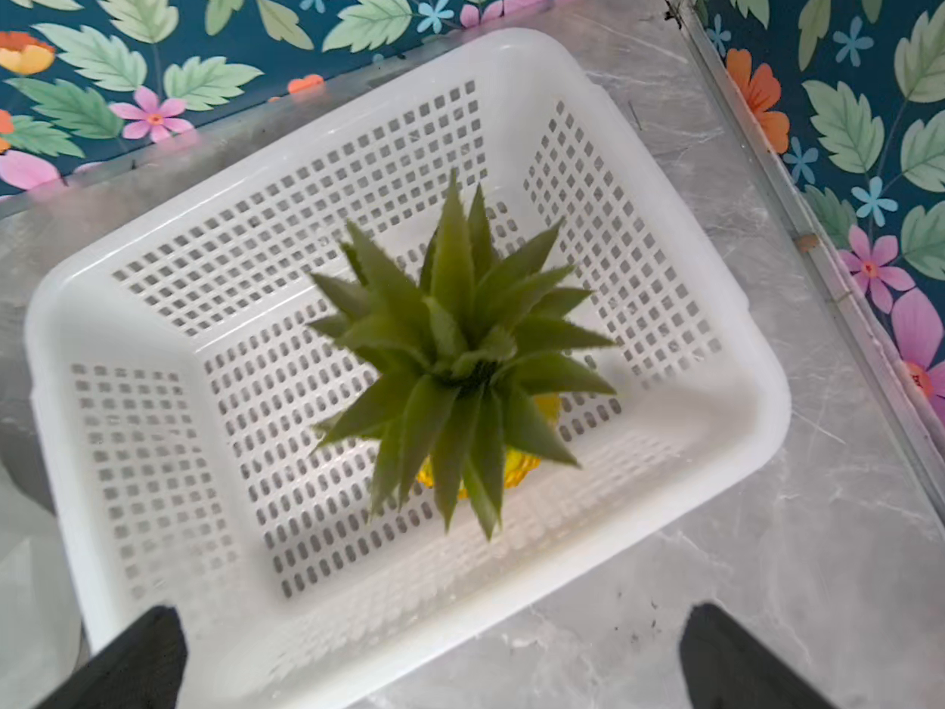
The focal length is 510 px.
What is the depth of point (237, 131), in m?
0.447
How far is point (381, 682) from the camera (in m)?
0.231
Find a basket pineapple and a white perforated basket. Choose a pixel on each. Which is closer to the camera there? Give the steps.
Basket pineapple: at (463, 359), depth ~ 16.4 cm
White perforated basket: at (142, 437), depth ~ 31.7 cm
Compare the depths: 16.4 < 31.7
Closer to the camera: basket pineapple
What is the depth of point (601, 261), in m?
0.326
